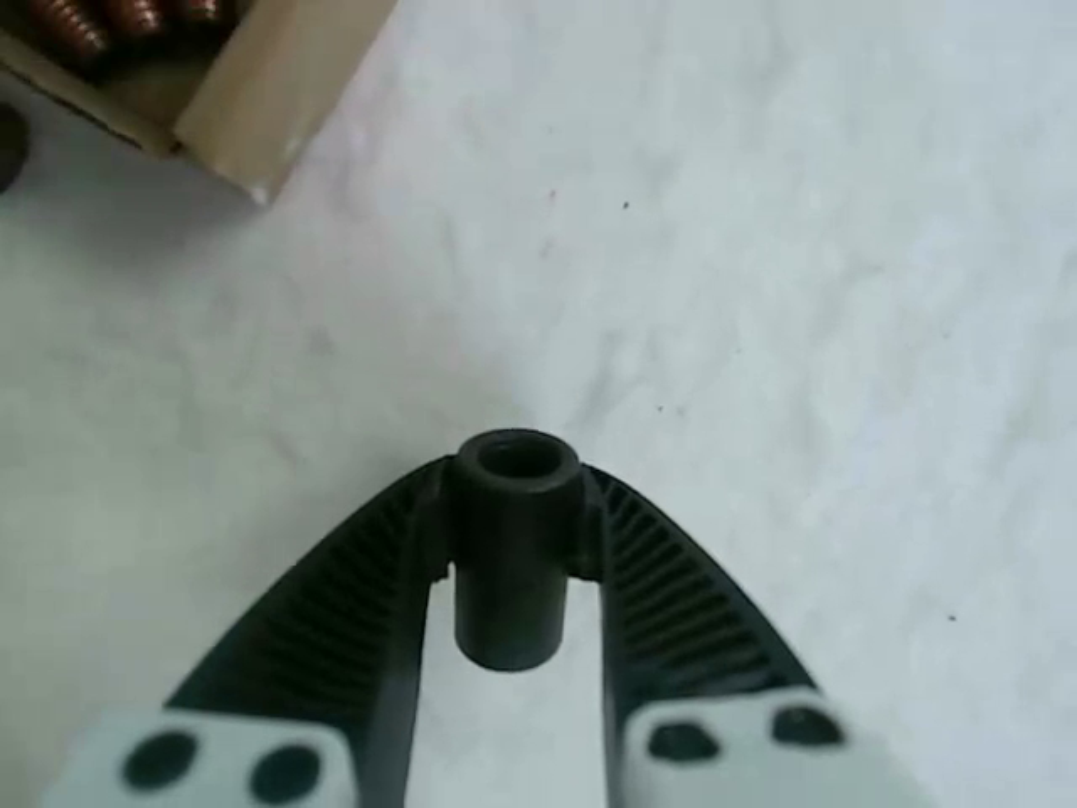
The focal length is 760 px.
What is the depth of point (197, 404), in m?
0.15
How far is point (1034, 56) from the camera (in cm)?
16.8
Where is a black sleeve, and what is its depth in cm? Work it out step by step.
Pixel: (510, 556)
Opposite edges: (522, 430), (522, 670)
Size in pixels = 670 - 430 = 240 px
Physical size: about 4.2 cm
Depth = focal length * physical size / size in pixels = 760 * 4.2 / 240 = 13.3 cm
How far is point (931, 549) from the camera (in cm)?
16.6
